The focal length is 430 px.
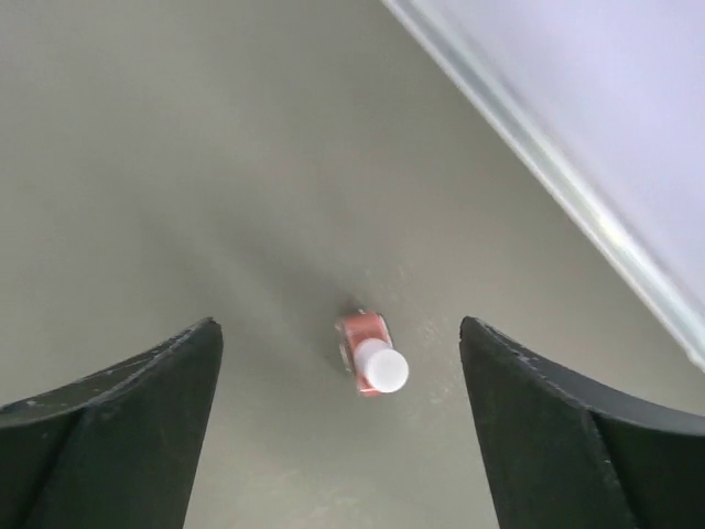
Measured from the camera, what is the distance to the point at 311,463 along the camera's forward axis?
0.211 m

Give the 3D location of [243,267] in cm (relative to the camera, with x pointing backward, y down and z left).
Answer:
(-21.1, 0.0, 5.3)

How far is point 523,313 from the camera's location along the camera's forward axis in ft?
0.750

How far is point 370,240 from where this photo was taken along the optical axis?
0.721 ft

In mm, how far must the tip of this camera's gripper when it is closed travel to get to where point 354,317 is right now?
63

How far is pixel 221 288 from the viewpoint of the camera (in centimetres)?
20.9

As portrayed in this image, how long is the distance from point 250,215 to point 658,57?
19.1 centimetres

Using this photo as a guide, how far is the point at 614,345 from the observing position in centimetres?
23.5

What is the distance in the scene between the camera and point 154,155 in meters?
0.208

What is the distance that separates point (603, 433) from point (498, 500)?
0.057 m

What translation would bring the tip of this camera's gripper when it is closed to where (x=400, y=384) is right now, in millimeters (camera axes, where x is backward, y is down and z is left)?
(-25, 27, -23)

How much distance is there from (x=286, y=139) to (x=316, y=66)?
0.041 metres

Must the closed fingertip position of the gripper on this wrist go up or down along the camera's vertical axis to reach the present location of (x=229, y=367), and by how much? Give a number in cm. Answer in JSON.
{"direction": "down", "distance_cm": 2.8}

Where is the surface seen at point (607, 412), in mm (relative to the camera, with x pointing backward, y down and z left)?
(-73, 25, -44)

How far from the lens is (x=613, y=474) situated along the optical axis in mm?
65

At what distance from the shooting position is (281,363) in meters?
0.211

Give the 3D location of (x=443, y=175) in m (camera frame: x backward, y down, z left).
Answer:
(-0.226, -0.048, -0.048)

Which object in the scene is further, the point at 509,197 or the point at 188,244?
the point at 509,197

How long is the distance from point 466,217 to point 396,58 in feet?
0.300

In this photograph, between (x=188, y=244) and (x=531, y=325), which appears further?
(x=531, y=325)

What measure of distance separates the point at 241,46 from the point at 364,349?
162mm

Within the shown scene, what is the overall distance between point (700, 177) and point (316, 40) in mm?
198

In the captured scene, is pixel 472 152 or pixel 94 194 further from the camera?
pixel 472 152

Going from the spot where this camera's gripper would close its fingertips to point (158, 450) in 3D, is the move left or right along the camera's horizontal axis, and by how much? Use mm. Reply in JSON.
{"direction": "left", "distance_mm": 41}

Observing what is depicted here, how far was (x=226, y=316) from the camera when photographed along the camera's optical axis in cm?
20.9
